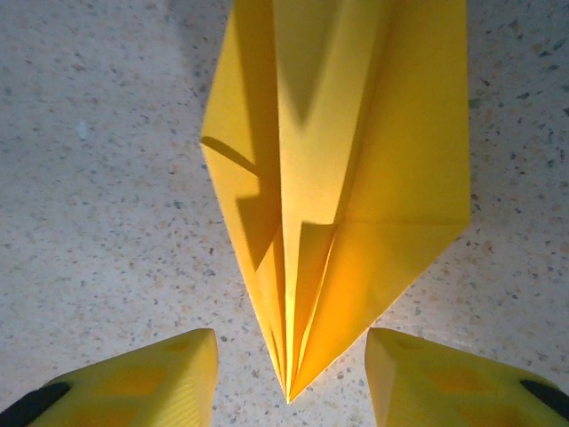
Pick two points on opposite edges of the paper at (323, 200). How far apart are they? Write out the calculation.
Physical span ≈ 7.9 cm
Opposite edges: (219, 200), (468, 200)
Span in pixels = 468 − 219 = 249 px
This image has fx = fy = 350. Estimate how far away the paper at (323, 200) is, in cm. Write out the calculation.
Depth = focal length × physical span ÷ span in pixels = 350 × 7.9 ÷ 249 = 11.1 cm
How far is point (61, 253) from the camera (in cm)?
22.1
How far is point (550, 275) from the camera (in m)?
0.122
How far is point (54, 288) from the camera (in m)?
0.231
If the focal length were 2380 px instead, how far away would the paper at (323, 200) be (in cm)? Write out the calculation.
Depth = focal length × physical span ÷ span in pixels = 2380 × 7.9 ÷ 249 = 75.5 cm
